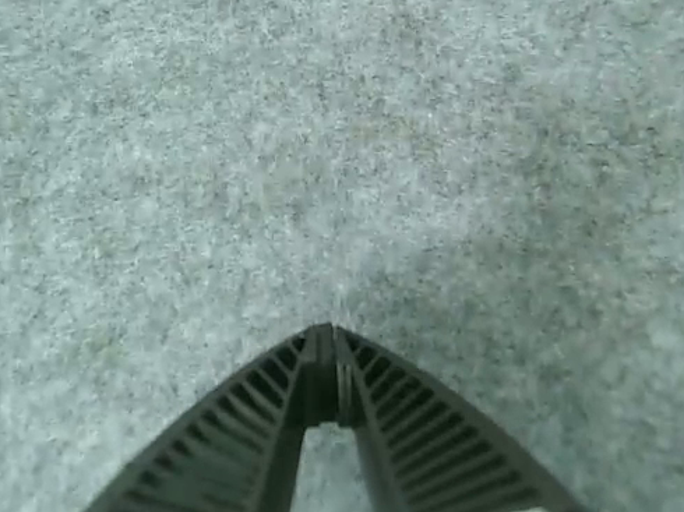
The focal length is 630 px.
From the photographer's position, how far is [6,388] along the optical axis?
0.169 meters

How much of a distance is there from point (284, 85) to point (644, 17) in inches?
4.31

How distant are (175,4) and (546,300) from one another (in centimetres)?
14.9

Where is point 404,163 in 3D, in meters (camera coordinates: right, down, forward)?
(0.018, -0.026, 0.176)

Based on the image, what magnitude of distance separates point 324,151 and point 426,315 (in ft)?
0.185

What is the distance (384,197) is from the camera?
0.570 feet

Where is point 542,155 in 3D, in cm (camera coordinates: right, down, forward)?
(5.6, -2.8, 17.2)

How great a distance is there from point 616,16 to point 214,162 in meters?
0.127

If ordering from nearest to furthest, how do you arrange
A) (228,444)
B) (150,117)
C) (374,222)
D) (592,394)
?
1. (228,444)
2. (592,394)
3. (374,222)
4. (150,117)

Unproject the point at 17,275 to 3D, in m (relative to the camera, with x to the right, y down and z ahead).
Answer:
(-0.089, 0.005, 0.179)

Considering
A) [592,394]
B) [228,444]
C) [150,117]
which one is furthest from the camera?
[150,117]

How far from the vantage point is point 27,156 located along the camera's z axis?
192 mm

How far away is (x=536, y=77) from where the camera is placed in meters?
0.180

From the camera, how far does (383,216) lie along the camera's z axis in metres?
0.172

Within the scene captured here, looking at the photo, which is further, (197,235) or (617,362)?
(197,235)

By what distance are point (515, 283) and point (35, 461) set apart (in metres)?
0.128

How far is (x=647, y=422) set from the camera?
14.7 cm

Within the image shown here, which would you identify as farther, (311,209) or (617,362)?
(311,209)

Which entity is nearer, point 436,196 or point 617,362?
point 617,362

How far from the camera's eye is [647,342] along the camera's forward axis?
0.152 metres

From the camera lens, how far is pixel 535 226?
0.543 feet

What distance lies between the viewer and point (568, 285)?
0.159 m

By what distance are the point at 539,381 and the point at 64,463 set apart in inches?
4.63
